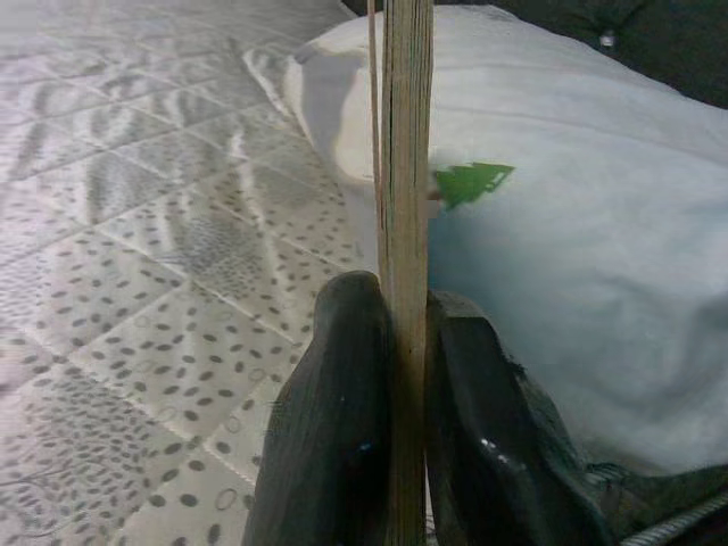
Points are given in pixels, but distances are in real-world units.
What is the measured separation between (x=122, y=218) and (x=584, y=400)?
366mm

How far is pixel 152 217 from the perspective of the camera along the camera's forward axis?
392mm

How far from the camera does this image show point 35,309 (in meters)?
0.296

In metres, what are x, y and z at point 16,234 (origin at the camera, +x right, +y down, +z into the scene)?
(-0.265, -0.029, 0.347)

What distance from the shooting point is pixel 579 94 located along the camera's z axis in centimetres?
30.4

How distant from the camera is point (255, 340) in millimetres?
312

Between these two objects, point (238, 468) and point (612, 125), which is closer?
point (238, 468)

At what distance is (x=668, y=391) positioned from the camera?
234 millimetres

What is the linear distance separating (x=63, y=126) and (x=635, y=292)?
0.547 m

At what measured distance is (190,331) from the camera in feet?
1.004

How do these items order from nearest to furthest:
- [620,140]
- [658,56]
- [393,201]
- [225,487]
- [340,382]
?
[340,382] → [393,201] → [225,487] → [620,140] → [658,56]

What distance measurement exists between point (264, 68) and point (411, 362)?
0.769 meters

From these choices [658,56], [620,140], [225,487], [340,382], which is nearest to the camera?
[340,382]

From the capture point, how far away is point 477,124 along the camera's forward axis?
30.2 cm

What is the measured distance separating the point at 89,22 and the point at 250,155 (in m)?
0.504

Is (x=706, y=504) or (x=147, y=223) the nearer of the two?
(x=706, y=504)

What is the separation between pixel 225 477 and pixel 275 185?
0.309 m

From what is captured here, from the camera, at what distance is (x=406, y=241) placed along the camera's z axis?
0.282ft

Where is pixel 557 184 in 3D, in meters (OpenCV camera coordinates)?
(0.108, -0.050, 0.261)

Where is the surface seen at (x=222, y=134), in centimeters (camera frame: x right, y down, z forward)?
(-17.0, -16.3, 54.1)

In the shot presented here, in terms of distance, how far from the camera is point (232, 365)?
29.2 cm

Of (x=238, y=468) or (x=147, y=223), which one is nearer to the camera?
(x=238, y=468)

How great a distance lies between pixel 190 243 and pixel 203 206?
0.194 ft
